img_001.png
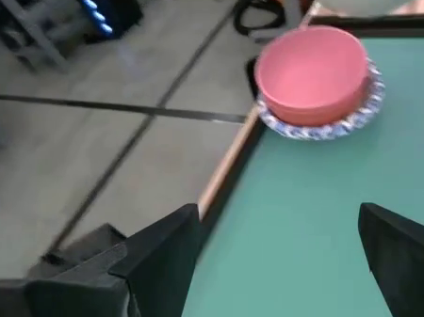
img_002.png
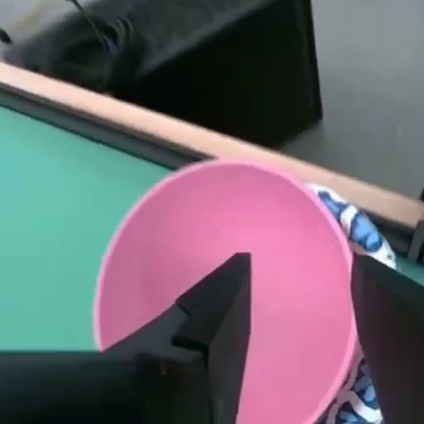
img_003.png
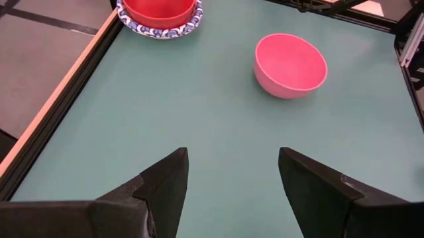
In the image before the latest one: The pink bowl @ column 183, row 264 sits 17 cm from the gripper's fingertips.
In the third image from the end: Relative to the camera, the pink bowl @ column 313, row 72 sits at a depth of 45 cm.
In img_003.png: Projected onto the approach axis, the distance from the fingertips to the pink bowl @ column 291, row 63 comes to 40 cm.
